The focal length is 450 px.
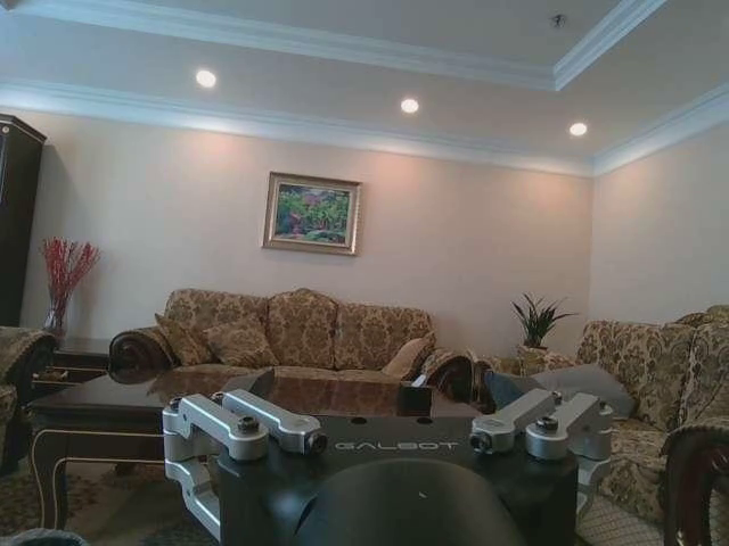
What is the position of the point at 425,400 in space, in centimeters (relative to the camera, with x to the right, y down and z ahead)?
(28.5, 53.7, 191.6)

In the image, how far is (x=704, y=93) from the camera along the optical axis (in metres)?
3.002

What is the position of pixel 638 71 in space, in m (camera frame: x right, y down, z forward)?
(1.768, -1.302, 2.796)

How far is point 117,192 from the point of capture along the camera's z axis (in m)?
3.594

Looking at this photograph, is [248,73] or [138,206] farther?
[138,206]

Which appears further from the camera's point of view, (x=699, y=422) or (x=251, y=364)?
(x=251, y=364)

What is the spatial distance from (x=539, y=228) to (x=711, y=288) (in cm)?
145.6

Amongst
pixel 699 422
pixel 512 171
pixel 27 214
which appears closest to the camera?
pixel 699 422

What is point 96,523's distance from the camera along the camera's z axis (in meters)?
1.716

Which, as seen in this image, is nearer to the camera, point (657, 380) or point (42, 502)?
point (42, 502)

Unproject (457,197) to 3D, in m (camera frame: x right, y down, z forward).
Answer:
(0.879, -0.709, 3.997)

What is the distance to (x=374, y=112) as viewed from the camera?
3.649 meters

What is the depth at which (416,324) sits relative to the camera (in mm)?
3528

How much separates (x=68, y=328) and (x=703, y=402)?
160.33 inches

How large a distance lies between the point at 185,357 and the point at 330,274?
4.623ft

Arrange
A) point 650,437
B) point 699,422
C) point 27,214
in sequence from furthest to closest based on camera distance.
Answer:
point 27,214 > point 650,437 > point 699,422

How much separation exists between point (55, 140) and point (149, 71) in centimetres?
104.2

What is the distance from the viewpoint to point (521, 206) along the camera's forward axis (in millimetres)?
4080

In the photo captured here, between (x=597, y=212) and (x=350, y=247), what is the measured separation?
2.342 m

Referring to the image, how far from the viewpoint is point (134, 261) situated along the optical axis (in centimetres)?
357.4

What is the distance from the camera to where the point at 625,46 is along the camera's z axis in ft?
8.385

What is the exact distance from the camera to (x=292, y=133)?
3.827 metres

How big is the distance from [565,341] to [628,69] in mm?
2267
